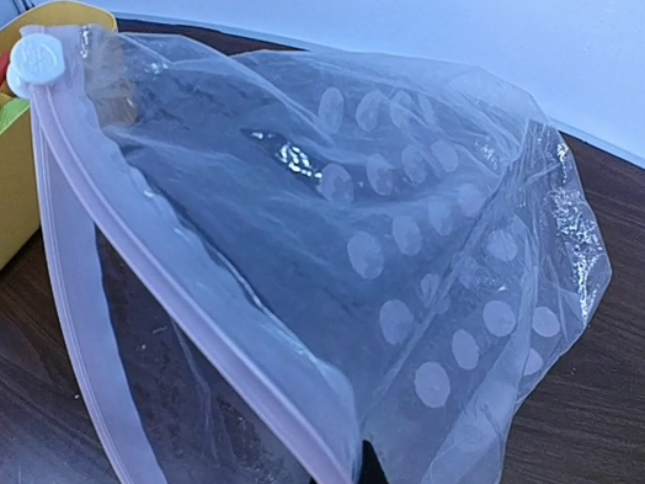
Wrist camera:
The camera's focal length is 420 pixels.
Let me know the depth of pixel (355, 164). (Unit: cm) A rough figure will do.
32 centimetres.

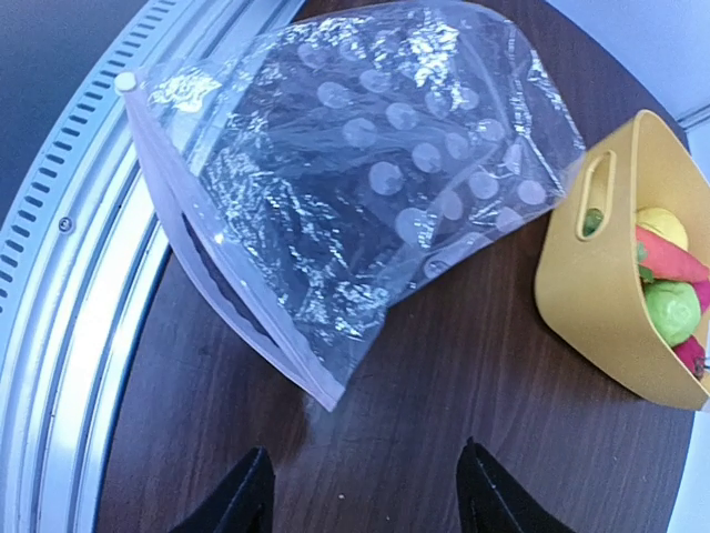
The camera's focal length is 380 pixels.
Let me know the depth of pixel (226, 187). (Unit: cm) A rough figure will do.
24 centimetres.

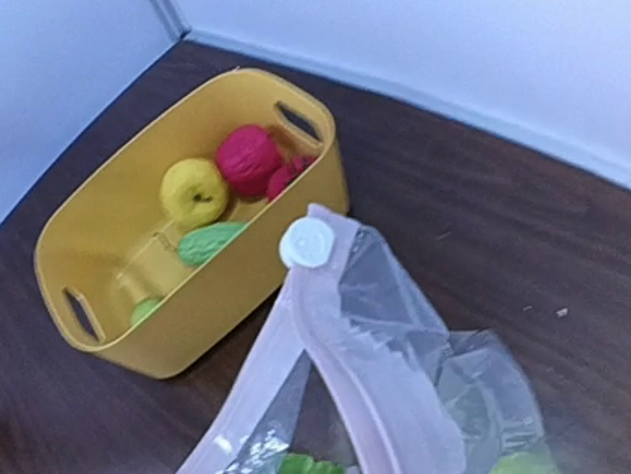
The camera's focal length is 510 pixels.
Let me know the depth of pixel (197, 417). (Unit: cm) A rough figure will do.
46 centimetres.

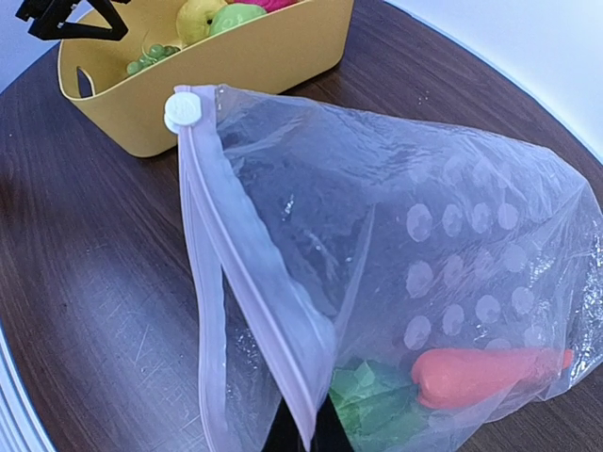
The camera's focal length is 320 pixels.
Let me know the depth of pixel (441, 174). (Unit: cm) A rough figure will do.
31 centimetres.

